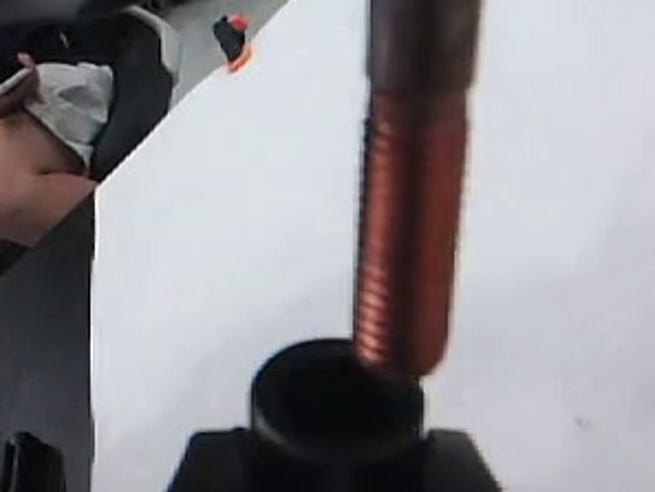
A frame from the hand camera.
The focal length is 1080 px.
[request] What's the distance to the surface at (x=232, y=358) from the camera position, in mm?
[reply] Around 455 millimeters.
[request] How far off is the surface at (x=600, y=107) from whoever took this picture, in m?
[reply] About 0.381 meters from the camera.
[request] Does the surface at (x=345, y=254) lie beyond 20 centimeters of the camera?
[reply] yes
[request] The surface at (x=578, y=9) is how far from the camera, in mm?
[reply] About 429 millimeters from the camera.
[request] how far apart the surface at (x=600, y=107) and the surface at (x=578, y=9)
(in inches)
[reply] Roughly 2.6 inches in a straight line.
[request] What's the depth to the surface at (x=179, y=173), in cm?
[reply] Roughly 61.8 centimeters from the viewpoint.
